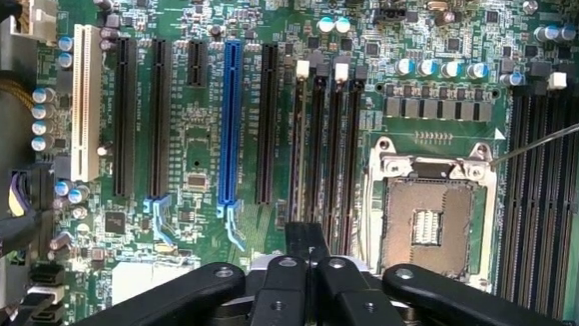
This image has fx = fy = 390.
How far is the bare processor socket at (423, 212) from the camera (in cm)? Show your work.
Physical span ≈ 7.7 cm
Edge pixels: (362, 208), (493, 217)
Span in the image = √((493 - 362)² + (217 - 208)²) = 131 px
Distance from the camera = focal length · physical span / span in the image = 390 · 7.7 / 131 = 22.9 cm
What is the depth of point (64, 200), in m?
0.22
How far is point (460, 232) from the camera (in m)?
0.23
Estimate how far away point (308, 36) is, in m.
0.22
